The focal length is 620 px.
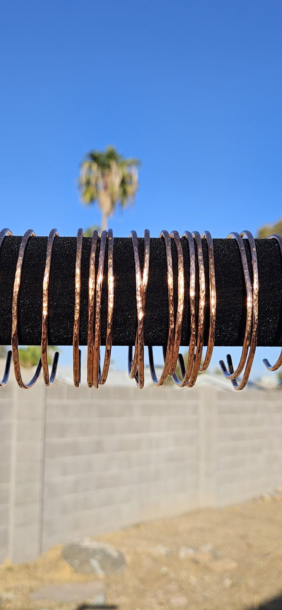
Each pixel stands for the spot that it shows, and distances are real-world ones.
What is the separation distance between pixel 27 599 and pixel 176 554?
2.09 m

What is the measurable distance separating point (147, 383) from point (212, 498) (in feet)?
6.89

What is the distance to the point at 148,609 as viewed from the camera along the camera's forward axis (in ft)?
17.0

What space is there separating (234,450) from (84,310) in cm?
967

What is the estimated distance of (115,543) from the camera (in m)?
6.96

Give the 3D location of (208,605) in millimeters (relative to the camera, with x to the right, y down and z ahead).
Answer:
(606, 2695, 5362)

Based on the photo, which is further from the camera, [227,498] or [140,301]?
[227,498]

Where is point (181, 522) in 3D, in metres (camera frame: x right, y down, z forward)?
(0.55, 2.94, 8.18)

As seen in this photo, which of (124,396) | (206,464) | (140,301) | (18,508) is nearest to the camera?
(140,301)

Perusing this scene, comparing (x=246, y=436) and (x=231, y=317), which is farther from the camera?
(x=246, y=436)

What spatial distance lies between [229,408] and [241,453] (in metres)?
0.92

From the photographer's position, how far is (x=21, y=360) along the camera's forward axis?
9.74 meters

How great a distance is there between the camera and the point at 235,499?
997cm

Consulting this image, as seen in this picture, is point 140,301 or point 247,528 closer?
point 140,301

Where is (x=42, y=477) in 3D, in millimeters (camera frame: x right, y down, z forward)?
(-1056, 1842, 6478)

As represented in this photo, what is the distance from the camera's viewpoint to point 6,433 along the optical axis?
20.4ft

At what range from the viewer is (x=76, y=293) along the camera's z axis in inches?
28.4

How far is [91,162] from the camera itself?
60.4 ft

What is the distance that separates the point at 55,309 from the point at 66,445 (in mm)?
6361

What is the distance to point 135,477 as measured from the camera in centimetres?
787

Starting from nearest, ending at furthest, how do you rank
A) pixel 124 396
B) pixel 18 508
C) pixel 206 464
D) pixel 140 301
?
pixel 140 301 → pixel 18 508 → pixel 124 396 → pixel 206 464

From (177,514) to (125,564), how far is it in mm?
2488

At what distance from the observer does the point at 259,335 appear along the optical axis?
0.77 m
